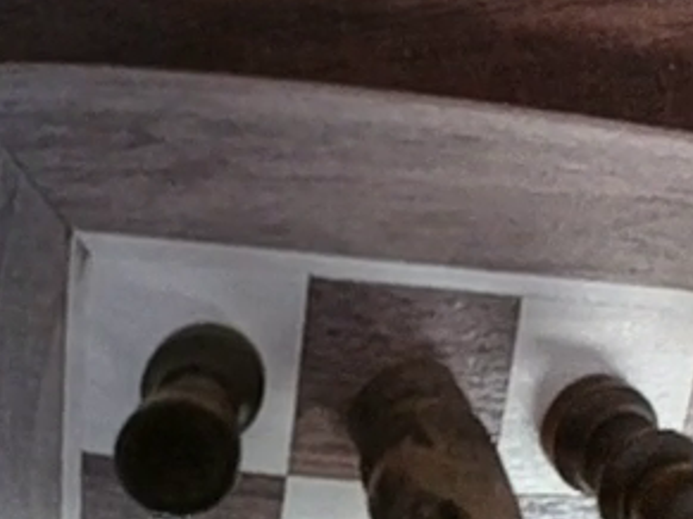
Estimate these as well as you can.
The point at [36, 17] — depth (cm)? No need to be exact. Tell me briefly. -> The z-distance from the camera to the point at [36, 17] is 13 cm.
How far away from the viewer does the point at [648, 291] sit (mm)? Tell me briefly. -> The point at [648, 291] lies at roughly 114 mm from the camera.
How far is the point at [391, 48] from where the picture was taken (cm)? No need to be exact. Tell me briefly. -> The range from the camera to the point at [391, 48] is 13 cm.
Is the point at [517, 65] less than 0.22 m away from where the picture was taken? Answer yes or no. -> yes
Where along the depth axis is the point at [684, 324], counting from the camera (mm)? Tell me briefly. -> The camera sees the point at [684, 324] at a depth of 116 mm.
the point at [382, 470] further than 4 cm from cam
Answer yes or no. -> yes
